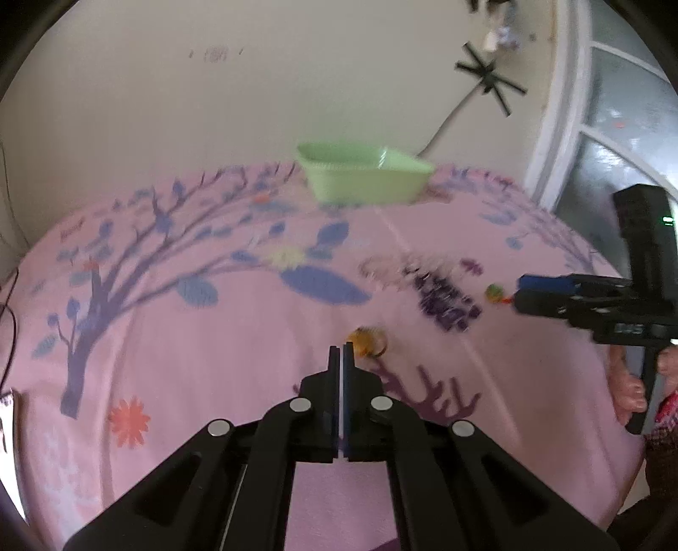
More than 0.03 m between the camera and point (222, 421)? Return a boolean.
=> True
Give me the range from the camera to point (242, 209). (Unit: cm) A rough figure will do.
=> 28
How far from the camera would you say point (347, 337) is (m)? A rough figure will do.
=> 0.16
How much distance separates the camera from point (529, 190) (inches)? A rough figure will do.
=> 21
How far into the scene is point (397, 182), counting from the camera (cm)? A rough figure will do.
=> 29
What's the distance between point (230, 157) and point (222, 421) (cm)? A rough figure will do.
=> 42
